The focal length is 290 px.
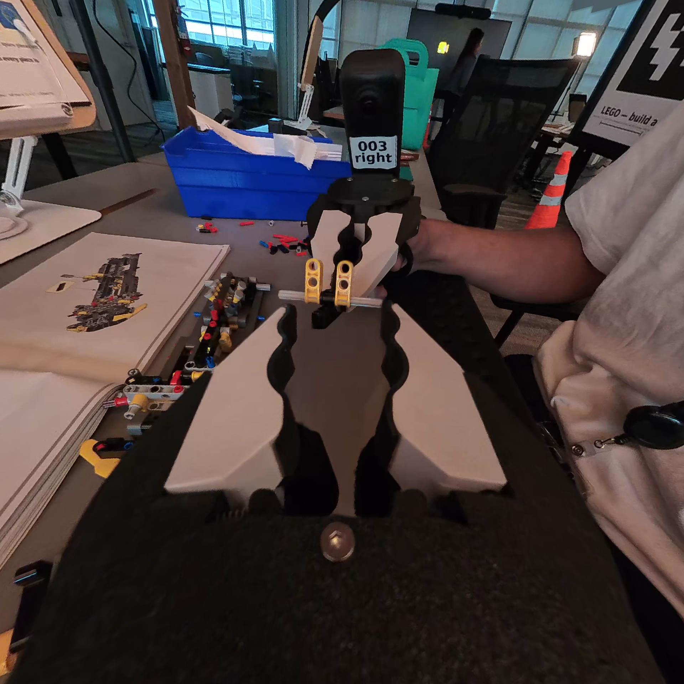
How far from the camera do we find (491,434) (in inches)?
2.91

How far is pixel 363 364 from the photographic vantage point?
0.277 m

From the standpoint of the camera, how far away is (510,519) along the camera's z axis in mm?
56

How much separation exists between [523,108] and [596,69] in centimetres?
664.7

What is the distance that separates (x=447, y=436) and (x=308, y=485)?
146 mm

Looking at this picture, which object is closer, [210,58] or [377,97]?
[377,97]

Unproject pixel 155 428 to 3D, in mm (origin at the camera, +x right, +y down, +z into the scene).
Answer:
(-48, 22, 75)

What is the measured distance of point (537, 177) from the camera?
4.165 meters

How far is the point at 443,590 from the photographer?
0.044 meters

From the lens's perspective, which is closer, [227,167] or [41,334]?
[41,334]

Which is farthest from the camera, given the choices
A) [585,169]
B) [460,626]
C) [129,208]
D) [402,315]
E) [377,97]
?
[585,169]

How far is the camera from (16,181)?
0.402 meters

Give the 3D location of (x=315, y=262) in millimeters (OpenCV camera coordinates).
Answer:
(-14, -41, 147)

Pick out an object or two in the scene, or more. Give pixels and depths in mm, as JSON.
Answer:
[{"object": "long partly built chassis", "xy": [222, 325], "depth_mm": 262}, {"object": "axle", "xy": [290, 295], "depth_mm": 158}, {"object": "blue bin", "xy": [252, 185], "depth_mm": 462}, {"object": "open instruction booklet", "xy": [111, 296], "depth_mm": 310}]

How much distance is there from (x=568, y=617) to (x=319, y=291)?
0.132 meters

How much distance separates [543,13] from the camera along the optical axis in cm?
481.5

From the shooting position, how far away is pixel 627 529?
0.669 feet

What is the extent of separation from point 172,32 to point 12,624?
485.2 centimetres
